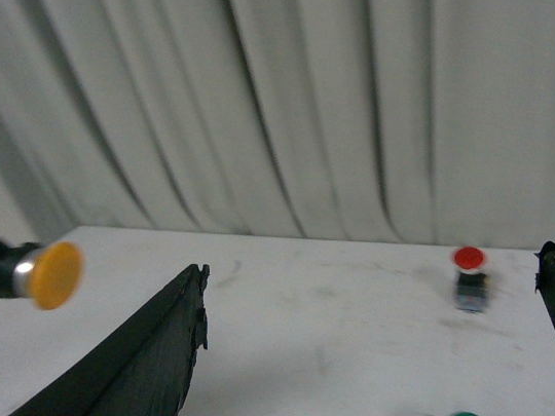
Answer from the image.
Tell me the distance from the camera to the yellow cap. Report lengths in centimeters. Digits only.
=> 21.1
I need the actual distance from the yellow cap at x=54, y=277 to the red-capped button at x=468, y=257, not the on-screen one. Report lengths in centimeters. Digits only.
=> 41.8
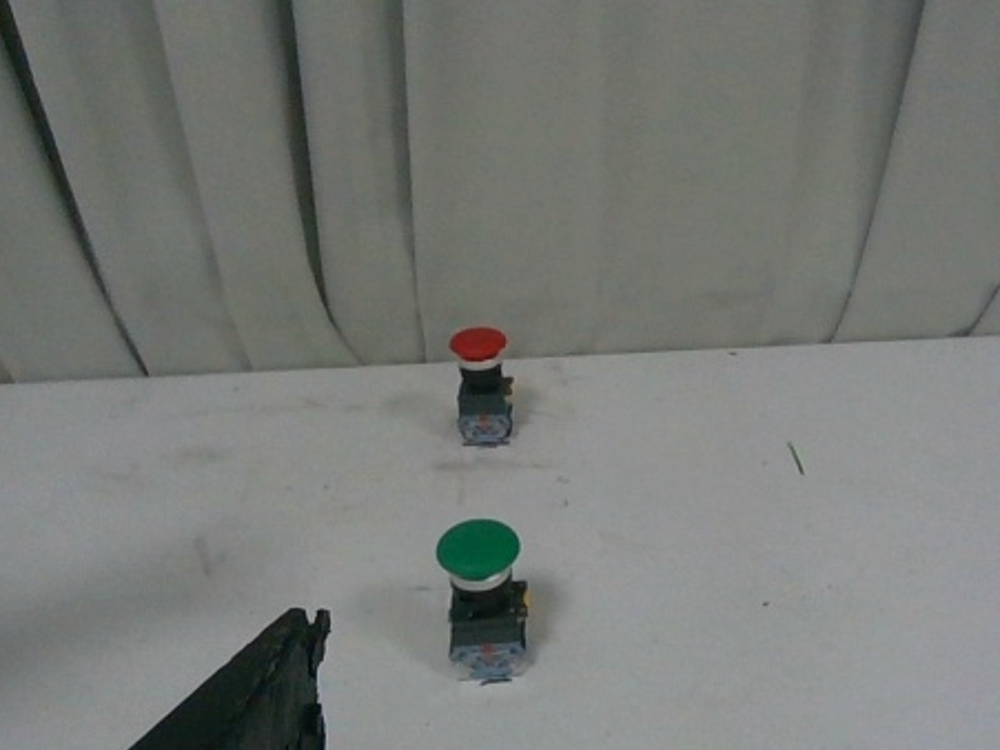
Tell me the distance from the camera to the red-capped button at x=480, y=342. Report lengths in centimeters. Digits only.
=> 58.8
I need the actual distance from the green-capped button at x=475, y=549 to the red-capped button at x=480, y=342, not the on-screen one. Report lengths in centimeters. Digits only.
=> 21.4
